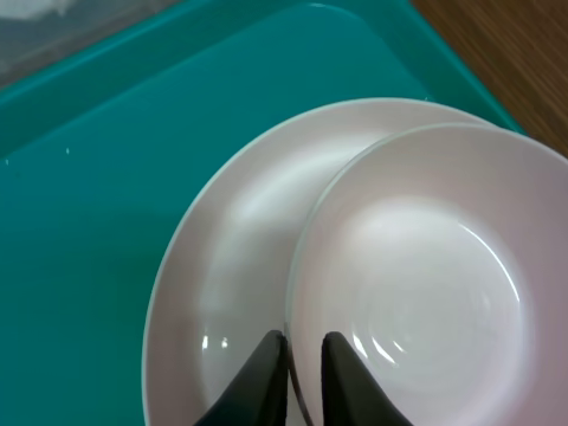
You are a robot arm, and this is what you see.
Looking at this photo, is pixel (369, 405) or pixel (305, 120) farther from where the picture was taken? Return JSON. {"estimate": "pixel (305, 120)"}
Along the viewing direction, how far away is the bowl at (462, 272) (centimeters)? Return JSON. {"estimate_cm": 14.5}
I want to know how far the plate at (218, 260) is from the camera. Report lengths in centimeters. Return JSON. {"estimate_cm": 14.2}
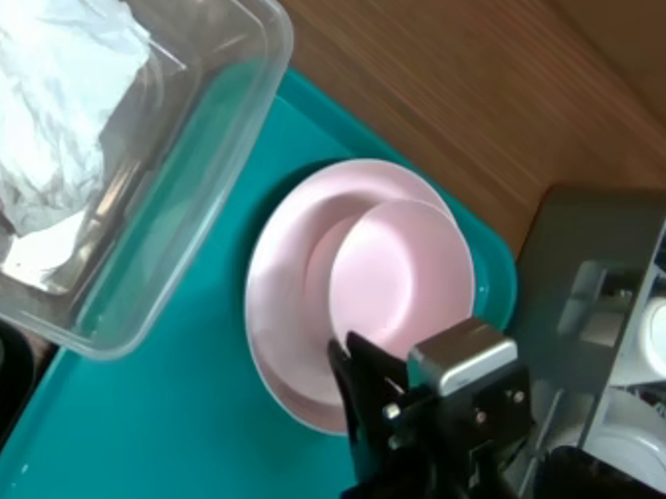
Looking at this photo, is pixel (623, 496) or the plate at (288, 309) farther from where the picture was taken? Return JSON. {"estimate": "plate at (288, 309)"}
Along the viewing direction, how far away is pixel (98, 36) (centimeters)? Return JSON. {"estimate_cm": 32.5}
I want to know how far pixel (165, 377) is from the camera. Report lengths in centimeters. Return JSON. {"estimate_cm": 38.6}
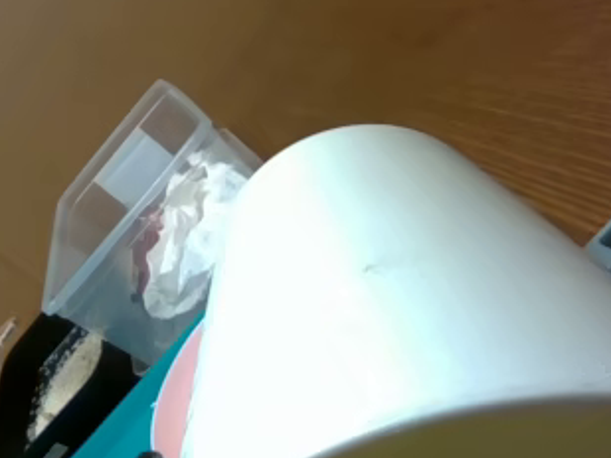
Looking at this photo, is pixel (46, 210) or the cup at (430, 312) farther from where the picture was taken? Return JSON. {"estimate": "pixel (46, 210)"}
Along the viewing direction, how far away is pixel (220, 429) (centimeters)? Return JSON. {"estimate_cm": 7.5}
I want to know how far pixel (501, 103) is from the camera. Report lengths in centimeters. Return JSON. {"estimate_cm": 39.7}
